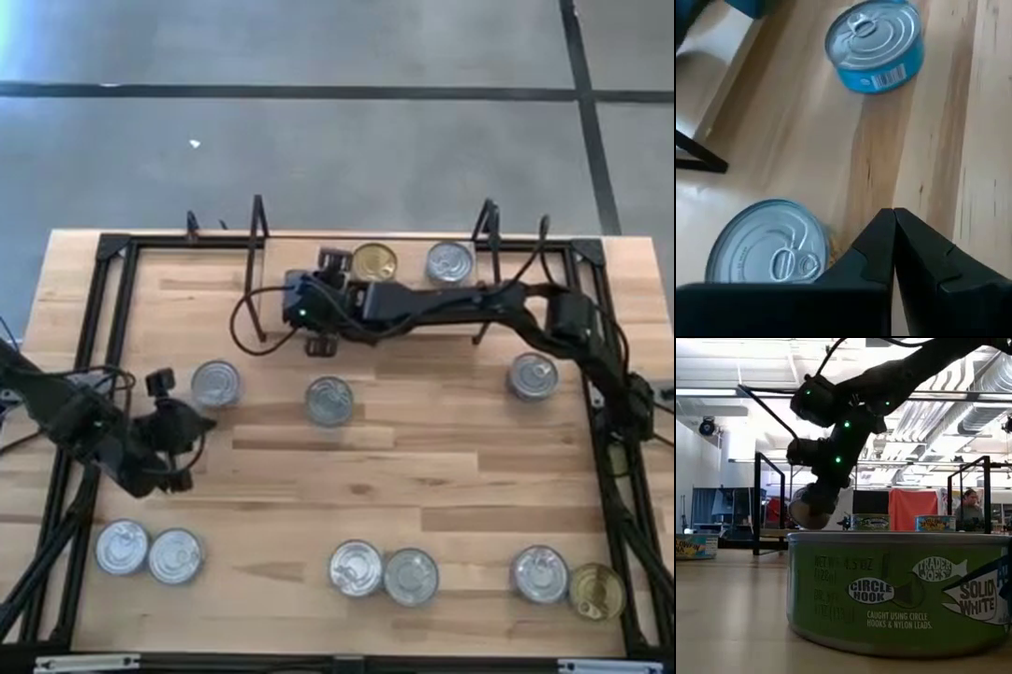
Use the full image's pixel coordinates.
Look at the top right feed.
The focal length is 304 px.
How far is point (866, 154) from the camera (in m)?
0.242
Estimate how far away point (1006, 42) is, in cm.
25.1
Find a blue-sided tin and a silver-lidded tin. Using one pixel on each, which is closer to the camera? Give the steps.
Blue-sided tin: at (876, 46), depth ≈ 24.7 cm
Silver-lidded tin: at (769, 254), depth ≈ 19.3 cm
Depths: 19.3 < 24.7
Answer: silver-lidded tin
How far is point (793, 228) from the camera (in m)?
0.197
